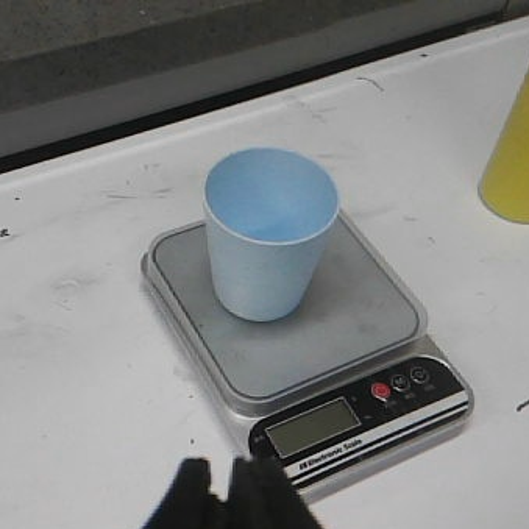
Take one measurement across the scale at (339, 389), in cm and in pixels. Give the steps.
True size ≈ 14.3 cm
Opposite edges: (209, 390), (399, 282)
Size in the image = √((399 - 209)² + (390 - 282)²) = 219 px
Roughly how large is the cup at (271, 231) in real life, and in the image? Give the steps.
True size ≈ 9.8 cm
Opposite edges: (271, 149), (271, 319)
Size in the image = 319 - 149 = 170 px
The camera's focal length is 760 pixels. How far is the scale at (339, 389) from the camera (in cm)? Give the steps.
Distance from the camera = focal length × true size / size in the image = 760 × 14.3 / 219 = 49.6 cm
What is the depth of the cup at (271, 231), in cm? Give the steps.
Distance from the camera = focal length × true size / size in the image = 760 × 9.8 / 170 = 43.8 cm
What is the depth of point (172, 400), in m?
0.471
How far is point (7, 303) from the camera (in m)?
0.508
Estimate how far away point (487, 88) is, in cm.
69.0
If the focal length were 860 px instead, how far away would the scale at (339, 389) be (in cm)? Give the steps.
Distance from the camera = focal length × true size / size in the image = 860 × 14.3 / 219 = 56.2 cm
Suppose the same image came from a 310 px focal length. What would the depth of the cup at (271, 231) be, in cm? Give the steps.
Distance from the camera = focal length × true size / size in the image = 310 × 9.8 / 170 = 17.9 cm
